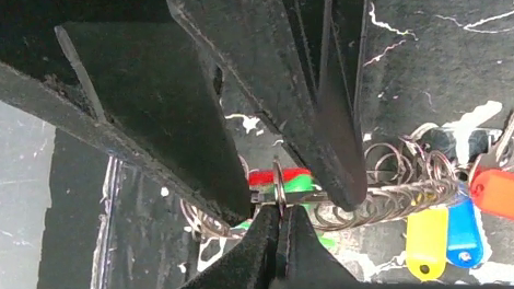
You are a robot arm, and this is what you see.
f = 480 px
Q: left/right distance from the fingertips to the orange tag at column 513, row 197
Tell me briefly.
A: Maybe 102 millimetres right.
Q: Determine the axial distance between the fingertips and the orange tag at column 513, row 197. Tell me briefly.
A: About 41 millimetres, forward only.
